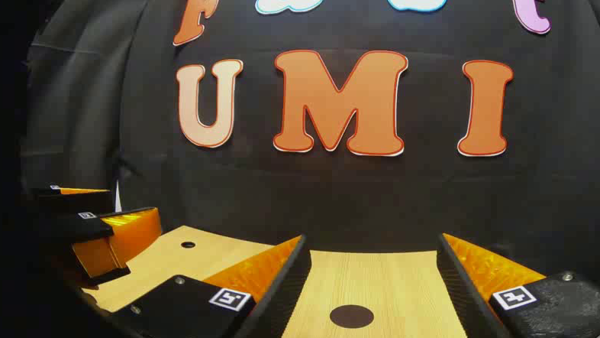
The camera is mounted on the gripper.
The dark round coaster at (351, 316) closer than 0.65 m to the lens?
Yes.

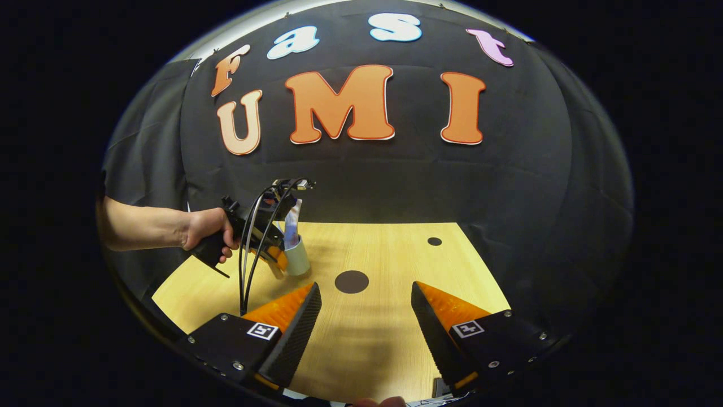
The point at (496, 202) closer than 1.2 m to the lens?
Yes.

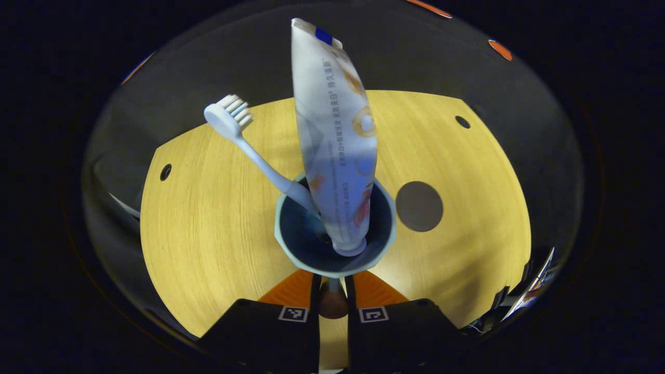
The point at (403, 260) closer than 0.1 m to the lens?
No.

